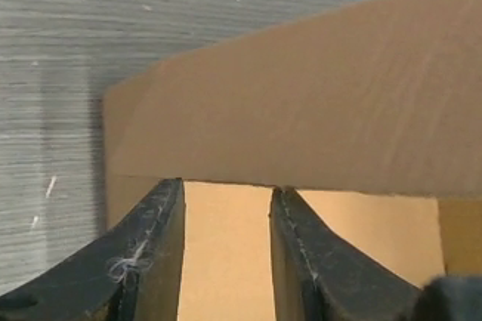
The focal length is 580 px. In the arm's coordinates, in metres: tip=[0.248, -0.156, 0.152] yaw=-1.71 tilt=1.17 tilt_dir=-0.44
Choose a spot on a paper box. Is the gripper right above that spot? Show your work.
Paper box: at (414, 105)
Where the gripper would land: (45, 206)
Error right in the picture ~ 0.022 m
Error up in the picture ~ 0.017 m
Picture right, in the arm's axes = (cos(yaw), sin(yaw)) = (cos(-1.71), sin(-1.71)) = (-0.139, -0.990)
Picture up, in the arm's axes = (-sin(yaw), cos(yaw)) = (0.990, -0.139)
Move = error right * picture right + error up * picture up = 0.022 * (-0.139, -0.990) + 0.017 * (0.990, -0.139) = (0.014, -0.024) m
New position = tip + move = (0.248, -0.156) + (0.014, -0.024) = (0.262, -0.180) m
Length of the move = sqrt(0.014**2 + (-0.024)**2) = 0.028 m
Lined up (within 0.02 m)? 0.028 >= 0.02, so no
